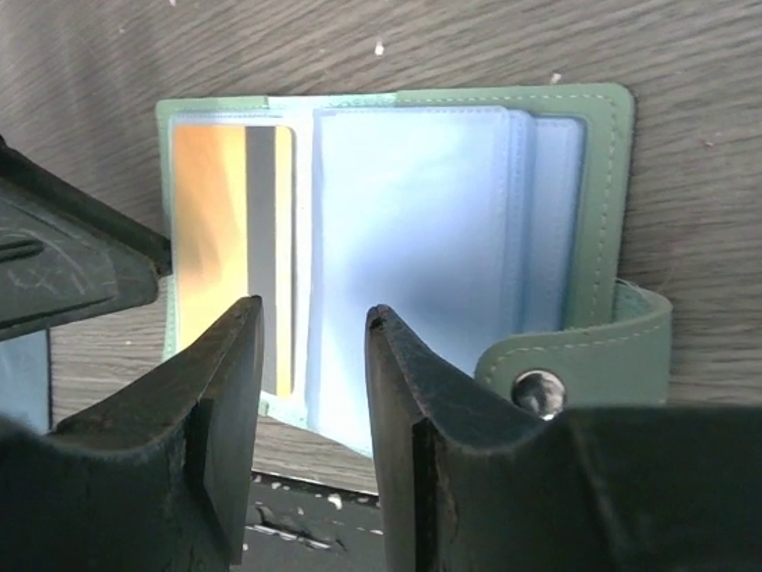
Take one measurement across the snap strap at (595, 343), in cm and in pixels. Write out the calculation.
Actual size ≈ 3.6 cm
Opposite edges: (496, 343), (671, 343)
Apparent size = 671 − 496 = 175 px
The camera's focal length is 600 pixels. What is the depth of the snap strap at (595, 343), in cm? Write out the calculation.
Distance from the camera = focal length × actual size ÷ apparent size = 600 × 3.6 ÷ 175 = 12.3 cm
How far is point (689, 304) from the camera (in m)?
0.122
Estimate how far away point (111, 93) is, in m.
0.248
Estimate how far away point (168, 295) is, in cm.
23.3
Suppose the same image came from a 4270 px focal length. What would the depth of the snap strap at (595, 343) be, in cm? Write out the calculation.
Distance from the camera = focal length × actual size ÷ apparent size = 4270 × 3.6 ÷ 175 = 87.8 cm
